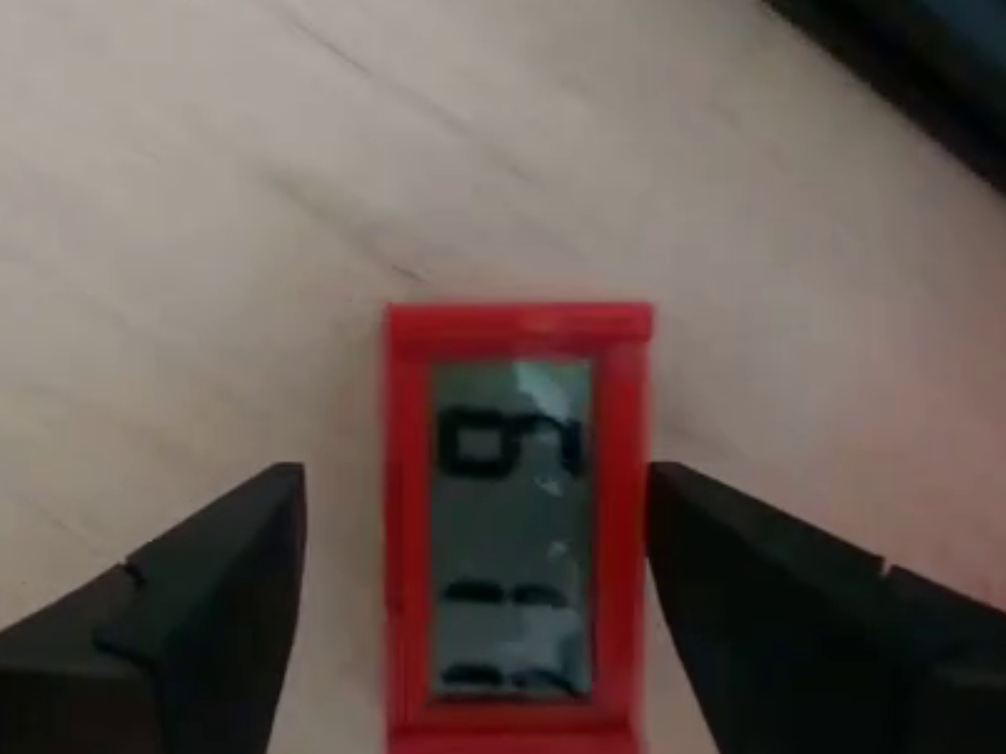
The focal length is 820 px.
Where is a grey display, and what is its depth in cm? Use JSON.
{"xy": [517, 525], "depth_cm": 9.8}
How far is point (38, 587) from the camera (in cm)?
11.4
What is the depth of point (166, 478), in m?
0.11
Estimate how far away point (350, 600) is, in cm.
11.6
